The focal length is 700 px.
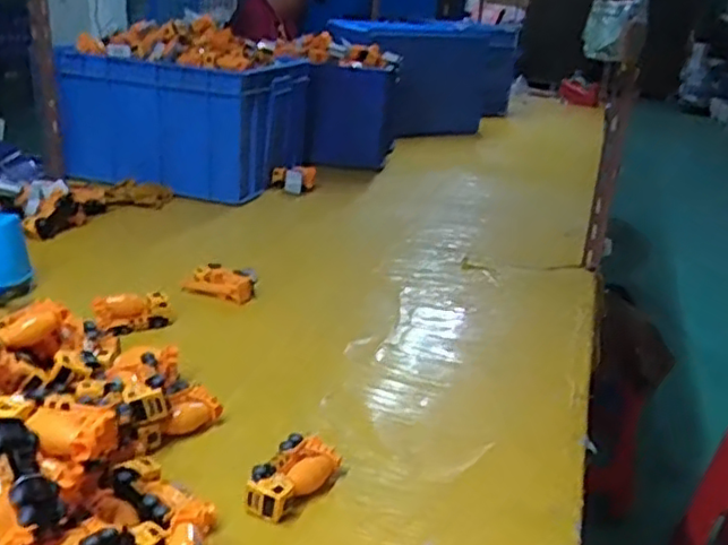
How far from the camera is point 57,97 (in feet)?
5.375

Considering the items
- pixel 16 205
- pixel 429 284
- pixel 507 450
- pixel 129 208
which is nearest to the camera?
pixel 507 450

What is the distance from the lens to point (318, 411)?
0.856 m

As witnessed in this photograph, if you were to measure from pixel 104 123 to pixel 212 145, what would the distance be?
0.273m

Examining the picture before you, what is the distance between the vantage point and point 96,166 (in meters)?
1.673

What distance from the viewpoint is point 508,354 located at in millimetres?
1002

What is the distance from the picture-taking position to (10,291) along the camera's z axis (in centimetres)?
109.0

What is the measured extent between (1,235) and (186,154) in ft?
1.945

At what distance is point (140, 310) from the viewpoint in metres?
1.009

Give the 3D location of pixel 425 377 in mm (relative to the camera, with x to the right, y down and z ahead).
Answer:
(83, 142, 950)

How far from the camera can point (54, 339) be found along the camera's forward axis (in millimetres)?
820

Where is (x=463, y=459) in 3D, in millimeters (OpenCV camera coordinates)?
(111, 208, 779)

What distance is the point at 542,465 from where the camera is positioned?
77.2 cm

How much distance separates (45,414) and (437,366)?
531 millimetres

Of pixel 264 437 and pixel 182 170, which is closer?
pixel 264 437

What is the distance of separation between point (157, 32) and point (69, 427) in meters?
1.301

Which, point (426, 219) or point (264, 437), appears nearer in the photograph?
point (264, 437)

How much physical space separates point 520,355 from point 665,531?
3.144 ft

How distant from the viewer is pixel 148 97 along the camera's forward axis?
5.220ft

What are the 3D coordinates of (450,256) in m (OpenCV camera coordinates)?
(0.172, -0.033, 1.410)

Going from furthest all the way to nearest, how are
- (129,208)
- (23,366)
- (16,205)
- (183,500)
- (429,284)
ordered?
(129,208), (16,205), (429,284), (23,366), (183,500)

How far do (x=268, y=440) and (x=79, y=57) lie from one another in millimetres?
1227

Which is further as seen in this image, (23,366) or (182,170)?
(182,170)
